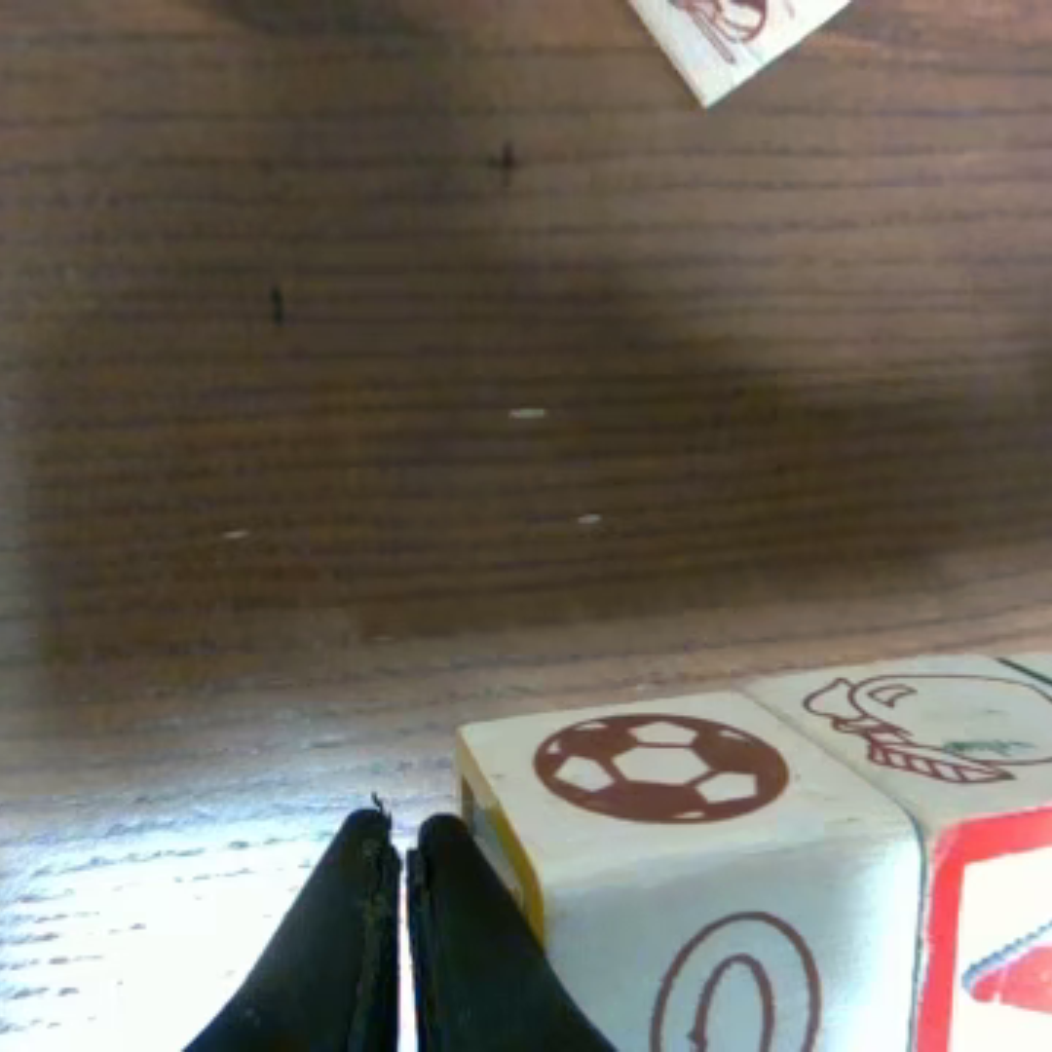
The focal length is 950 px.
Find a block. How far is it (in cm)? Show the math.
Position in the image: (705, 860)
Edges: (504, 872), (919, 872)
Size in the image = 919 - 504 = 415 px
Real size ≈ 3.3 cm
Depth = focal length × real size / size in the image = 950 × 3.3 / 415 = 7.6 cm
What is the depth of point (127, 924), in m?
0.13
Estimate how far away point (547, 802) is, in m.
0.08
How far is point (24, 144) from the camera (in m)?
0.12
